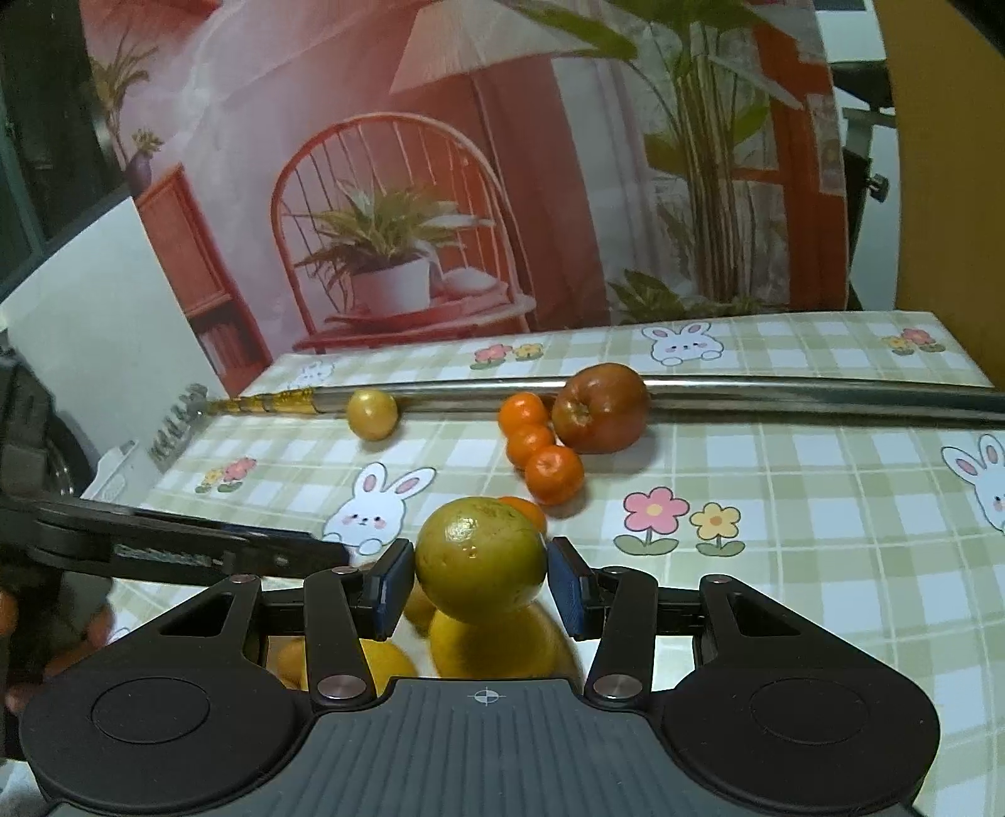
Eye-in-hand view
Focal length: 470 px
**Question:** How far into the scene is the apple, counting from the camera? A rough figure will do. Reply in plain English.
**Answer:** Depth: 29 cm.

**Question:** In this image, is the apple narrower than 11 cm? Answer yes or no.
**Answer:** yes

**Question:** how wide the yellow fruit located at (479, 554) is? A rough figure will do. Reply in plain English.
**Answer:** Maybe 4 cm.

